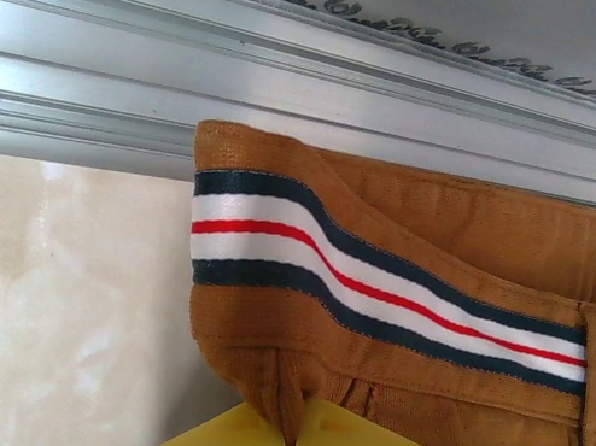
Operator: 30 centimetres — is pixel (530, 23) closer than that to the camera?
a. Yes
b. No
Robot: a.
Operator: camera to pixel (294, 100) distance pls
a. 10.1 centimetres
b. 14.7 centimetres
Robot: b.
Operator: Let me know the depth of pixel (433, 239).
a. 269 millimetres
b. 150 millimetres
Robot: b.
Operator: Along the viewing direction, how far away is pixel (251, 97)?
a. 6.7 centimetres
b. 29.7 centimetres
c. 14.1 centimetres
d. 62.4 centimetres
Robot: c.
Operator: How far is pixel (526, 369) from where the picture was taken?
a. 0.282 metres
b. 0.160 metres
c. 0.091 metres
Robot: b.
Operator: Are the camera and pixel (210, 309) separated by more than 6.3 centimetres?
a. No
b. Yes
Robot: b.
